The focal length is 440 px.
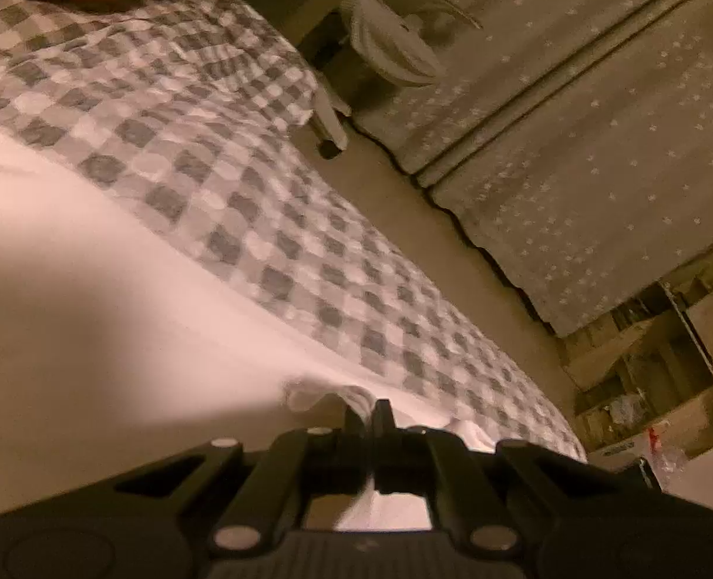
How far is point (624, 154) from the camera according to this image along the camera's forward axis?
1561mm

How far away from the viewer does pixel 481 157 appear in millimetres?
1662

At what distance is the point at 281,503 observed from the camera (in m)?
0.07

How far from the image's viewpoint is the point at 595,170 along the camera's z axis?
5.335ft

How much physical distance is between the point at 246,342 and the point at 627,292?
2.26 m

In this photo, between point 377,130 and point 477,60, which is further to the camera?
point 377,130

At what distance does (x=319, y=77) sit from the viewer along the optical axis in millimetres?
1325

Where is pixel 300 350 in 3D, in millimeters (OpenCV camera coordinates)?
(-23, 25, 183)

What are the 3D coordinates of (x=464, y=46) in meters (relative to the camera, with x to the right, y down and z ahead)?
(0.400, -0.922, 1.453)

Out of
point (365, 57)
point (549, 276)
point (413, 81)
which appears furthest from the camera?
point (549, 276)

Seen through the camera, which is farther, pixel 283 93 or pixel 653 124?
pixel 653 124

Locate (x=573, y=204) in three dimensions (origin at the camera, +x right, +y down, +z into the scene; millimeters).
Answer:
(937, -379, 1727)

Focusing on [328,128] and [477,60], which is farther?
[477,60]

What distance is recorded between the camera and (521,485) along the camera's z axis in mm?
75

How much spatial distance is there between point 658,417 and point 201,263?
191.4cm

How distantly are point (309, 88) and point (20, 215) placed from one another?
0.40 m

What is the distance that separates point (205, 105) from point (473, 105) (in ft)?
5.06

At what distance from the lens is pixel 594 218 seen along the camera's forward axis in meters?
1.75

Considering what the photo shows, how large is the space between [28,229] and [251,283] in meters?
0.10

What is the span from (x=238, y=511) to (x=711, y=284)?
2.70 m

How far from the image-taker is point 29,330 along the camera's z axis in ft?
0.33

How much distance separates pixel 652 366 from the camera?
1.89 m

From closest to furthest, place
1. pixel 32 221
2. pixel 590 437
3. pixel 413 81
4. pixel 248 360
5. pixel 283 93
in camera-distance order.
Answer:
pixel 32 221 < pixel 248 360 < pixel 283 93 < pixel 413 81 < pixel 590 437
